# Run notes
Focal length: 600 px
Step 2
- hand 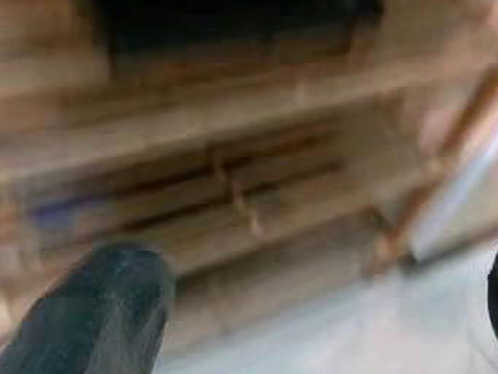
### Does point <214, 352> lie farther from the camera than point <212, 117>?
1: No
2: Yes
2

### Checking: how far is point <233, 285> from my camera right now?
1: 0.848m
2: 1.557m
1

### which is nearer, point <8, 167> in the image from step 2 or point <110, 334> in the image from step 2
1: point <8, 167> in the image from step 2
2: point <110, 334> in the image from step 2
2

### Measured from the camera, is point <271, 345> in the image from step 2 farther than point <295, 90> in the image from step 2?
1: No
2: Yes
2

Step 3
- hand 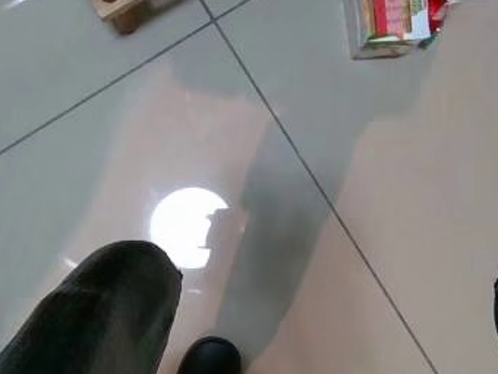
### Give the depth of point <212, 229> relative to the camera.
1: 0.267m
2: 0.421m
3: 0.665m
3

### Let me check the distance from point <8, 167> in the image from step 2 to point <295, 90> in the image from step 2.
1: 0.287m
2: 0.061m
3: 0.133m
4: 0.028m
1

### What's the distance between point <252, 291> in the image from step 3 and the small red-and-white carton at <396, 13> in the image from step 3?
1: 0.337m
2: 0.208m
1

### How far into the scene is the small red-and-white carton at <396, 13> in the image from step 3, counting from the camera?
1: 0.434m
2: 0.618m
2

